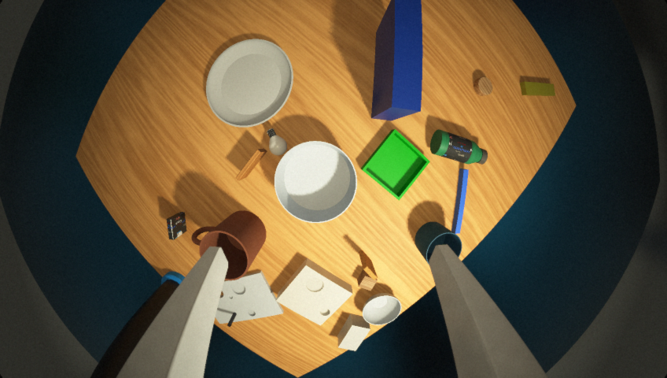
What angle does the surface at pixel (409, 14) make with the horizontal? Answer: 0°
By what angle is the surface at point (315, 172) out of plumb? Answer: 90°
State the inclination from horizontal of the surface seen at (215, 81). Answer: 33°
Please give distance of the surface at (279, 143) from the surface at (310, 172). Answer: 3 inches
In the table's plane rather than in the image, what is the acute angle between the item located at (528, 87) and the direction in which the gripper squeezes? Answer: 10°
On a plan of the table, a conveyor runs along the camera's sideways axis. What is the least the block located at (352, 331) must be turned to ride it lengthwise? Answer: 69°
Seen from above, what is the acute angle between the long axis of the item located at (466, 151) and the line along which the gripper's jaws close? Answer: 12°
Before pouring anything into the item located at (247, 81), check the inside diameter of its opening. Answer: 6 inches
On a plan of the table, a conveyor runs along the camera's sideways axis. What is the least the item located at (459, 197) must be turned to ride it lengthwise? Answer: 89°
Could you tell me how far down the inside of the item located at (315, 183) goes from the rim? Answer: 2 inches
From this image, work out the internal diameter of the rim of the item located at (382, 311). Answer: 3 inches
